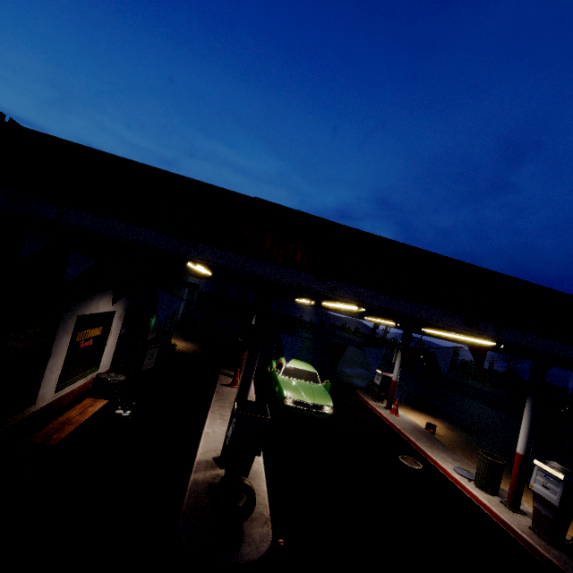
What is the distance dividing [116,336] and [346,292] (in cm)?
739

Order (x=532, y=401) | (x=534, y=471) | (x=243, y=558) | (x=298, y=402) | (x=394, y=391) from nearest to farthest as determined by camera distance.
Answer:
(x=243, y=558), (x=534, y=471), (x=532, y=401), (x=298, y=402), (x=394, y=391)

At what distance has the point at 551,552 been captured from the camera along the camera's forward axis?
19.4 ft

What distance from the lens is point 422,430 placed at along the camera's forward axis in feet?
38.4

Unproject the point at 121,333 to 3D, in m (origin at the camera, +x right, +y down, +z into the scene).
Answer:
(-4.95, 1.41, 8.58)

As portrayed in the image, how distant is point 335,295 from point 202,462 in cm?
503

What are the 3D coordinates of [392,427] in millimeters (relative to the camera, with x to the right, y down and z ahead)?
(4322, 5745, 11672)

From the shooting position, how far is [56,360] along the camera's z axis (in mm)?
5469

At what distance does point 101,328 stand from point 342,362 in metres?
22.4

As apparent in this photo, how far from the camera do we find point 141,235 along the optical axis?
2.90 m

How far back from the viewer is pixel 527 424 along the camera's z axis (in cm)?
737

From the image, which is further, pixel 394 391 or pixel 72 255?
pixel 394 391

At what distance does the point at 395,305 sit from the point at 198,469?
202 inches

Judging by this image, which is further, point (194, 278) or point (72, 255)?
point (194, 278)

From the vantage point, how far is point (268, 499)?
565 cm

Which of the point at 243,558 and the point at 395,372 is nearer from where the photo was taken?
the point at 243,558

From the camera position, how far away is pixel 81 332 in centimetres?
618

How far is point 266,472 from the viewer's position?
21.4 feet

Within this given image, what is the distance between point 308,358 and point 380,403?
9493 millimetres

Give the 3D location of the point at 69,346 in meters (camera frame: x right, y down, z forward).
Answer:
(-4.34, 1.19, 5.73)

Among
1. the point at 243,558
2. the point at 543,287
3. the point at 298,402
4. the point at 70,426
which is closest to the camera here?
the point at 543,287

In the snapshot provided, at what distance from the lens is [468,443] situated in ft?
39.2

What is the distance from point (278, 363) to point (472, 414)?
12529 mm
